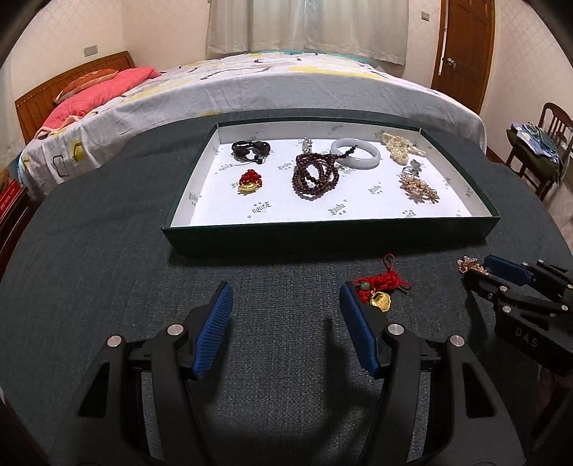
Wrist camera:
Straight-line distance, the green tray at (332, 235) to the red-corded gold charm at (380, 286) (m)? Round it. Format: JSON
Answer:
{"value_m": 0.05}
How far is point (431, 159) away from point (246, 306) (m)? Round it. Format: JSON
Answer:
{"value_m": 0.33}
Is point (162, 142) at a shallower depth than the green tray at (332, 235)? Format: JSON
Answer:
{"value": false}
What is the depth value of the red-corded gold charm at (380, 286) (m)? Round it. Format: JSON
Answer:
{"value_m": 0.14}
